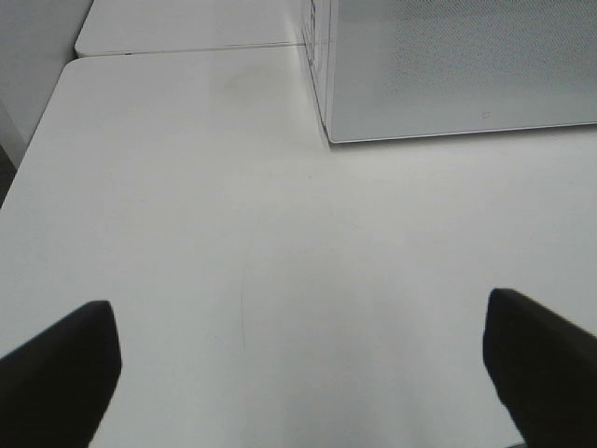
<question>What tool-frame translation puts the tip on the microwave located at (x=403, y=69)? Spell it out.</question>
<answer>Eleven centimetres right, three centimetres up, thirty-eight centimetres forward</answer>
